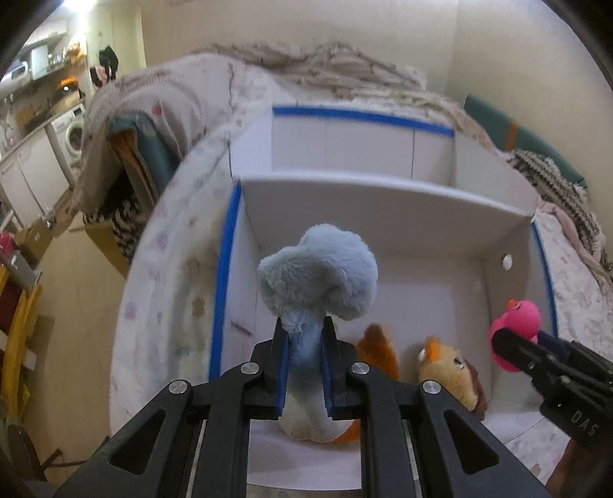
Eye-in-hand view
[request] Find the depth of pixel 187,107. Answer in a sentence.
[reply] The estimated depth of pixel 187,107 from the camera is 15 inches.
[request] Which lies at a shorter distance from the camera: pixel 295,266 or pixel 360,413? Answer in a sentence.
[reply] Of pixel 295,266 and pixel 360,413, the shallower in depth is pixel 360,413.
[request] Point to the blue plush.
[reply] 320,280
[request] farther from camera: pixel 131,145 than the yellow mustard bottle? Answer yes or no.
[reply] The camera can't see the yellow mustard bottle from here.
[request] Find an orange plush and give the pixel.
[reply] 379,354
